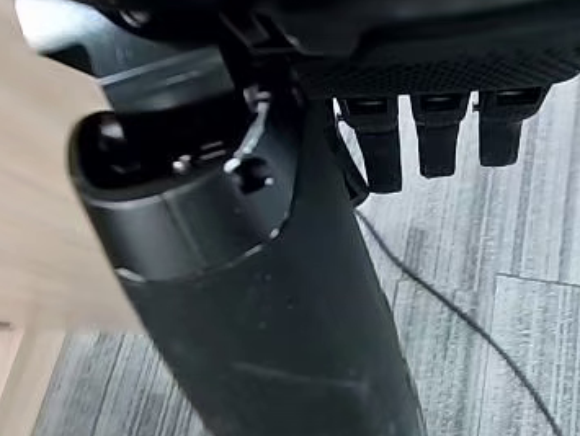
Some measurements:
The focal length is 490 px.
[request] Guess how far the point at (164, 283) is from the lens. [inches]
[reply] It's about 2.7 in away.
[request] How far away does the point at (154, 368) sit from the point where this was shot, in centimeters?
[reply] Roughly 68.9 cm from the viewpoint.
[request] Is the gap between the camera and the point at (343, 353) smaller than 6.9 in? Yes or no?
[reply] Yes
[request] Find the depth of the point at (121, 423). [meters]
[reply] Close to 0.676 m.
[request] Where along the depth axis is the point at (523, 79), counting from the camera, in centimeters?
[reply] It's roughly 6.6 cm from the lens.
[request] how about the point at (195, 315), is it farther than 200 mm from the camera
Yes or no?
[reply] No
